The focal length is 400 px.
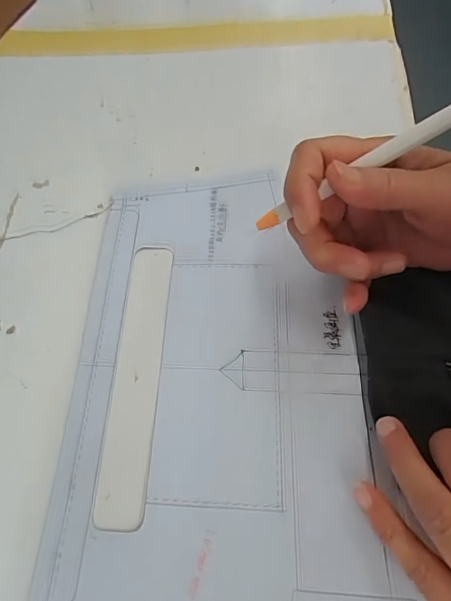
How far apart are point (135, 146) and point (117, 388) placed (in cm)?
19.5

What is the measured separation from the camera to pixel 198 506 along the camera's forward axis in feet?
0.634

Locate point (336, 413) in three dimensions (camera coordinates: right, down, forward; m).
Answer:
(0.058, 0.059, 0.216)

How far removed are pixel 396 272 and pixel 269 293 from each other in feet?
0.235

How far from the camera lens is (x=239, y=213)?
0.908 feet

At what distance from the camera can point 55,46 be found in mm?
378

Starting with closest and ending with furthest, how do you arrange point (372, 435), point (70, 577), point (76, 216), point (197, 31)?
point (70, 577), point (372, 435), point (76, 216), point (197, 31)

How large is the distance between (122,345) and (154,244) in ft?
0.240

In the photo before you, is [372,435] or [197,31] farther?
[197,31]

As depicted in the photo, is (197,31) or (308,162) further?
(197,31)

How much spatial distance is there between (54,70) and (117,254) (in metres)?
0.223

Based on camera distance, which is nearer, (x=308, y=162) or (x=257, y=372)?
(x=308, y=162)

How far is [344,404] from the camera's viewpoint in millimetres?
218

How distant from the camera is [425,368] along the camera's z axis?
0.695ft

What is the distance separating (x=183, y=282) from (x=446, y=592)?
19.1cm

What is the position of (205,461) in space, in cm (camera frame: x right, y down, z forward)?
(-1.1, 8.1, 20.3)

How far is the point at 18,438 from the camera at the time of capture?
217mm

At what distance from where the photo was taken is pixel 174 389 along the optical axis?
0.221 meters

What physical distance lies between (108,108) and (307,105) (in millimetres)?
168

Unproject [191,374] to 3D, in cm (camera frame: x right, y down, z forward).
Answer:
(-2.0, 4.2, 22.5)

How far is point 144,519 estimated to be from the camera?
0.191 metres

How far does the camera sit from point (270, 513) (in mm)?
192

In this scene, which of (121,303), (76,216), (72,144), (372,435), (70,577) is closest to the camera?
(70,577)
